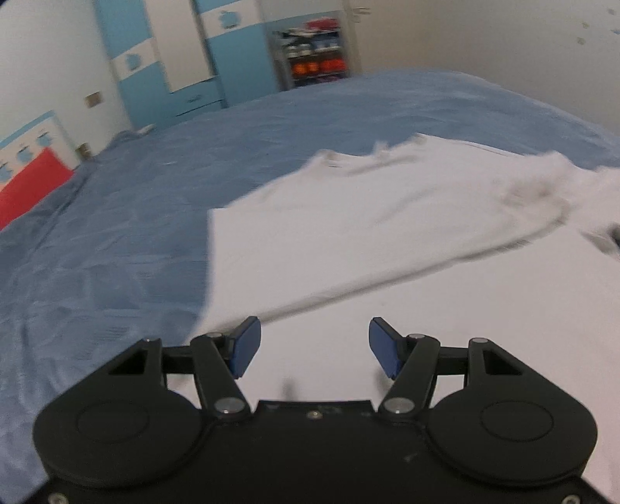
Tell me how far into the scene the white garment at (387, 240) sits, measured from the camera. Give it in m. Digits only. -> 0.258
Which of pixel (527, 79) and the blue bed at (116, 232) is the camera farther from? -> pixel (527, 79)
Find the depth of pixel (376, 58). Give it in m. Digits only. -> 1.974
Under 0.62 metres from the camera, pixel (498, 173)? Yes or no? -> yes
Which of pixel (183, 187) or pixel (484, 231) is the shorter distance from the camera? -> pixel (484, 231)
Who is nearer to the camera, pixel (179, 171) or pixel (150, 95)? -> pixel (179, 171)
